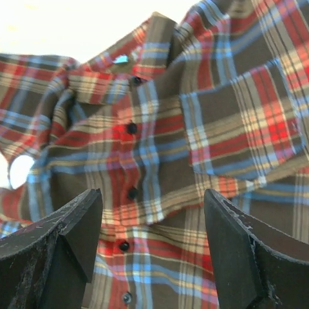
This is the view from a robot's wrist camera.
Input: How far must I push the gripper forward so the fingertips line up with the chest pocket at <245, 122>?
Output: 14.4 centimetres
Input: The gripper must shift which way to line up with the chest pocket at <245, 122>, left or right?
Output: Right
